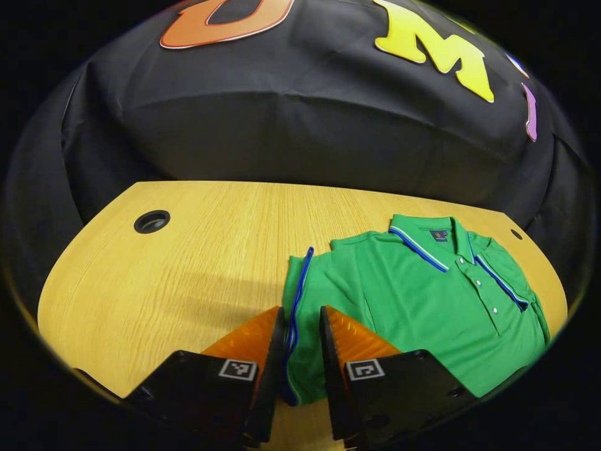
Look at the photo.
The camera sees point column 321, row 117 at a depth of 0.30 m.
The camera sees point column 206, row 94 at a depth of 0.25 m.
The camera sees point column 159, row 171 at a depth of 0.33 m.
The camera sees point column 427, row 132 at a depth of 0.31 m.
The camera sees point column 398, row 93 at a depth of 0.26 m.
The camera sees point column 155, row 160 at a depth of 0.31 m.
